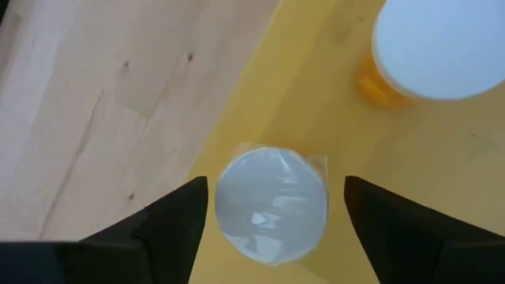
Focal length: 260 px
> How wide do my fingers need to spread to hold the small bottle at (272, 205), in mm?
Approx. 43 millimetres
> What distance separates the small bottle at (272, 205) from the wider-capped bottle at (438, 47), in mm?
Approx. 78 millimetres
